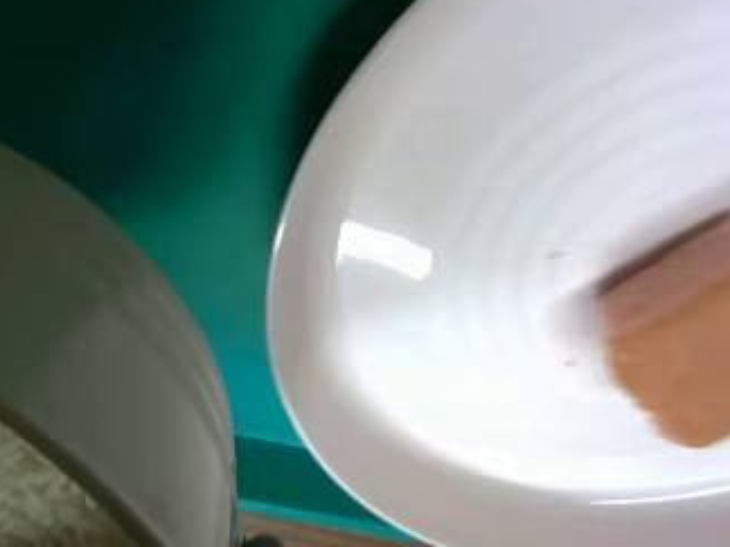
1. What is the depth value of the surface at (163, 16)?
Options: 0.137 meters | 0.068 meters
0.137 meters
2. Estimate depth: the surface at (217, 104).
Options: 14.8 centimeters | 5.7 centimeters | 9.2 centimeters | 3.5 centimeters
14.8 centimeters
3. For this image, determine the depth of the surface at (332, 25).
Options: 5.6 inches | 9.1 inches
5.6 inches
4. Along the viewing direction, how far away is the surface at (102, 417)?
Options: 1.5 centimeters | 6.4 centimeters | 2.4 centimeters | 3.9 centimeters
6.4 centimeters
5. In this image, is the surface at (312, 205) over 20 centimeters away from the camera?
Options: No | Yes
No
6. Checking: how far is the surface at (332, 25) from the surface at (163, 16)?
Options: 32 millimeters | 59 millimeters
32 millimeters
